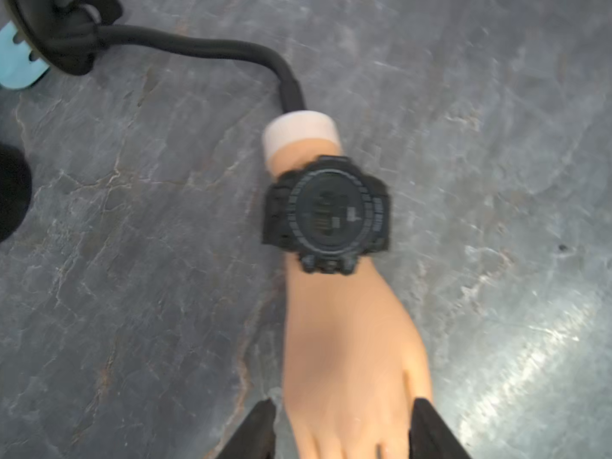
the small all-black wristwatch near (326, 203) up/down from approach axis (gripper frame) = up by 5 cm
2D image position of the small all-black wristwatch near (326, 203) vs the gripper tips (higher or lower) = higher
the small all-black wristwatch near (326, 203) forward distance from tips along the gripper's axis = 7 cm
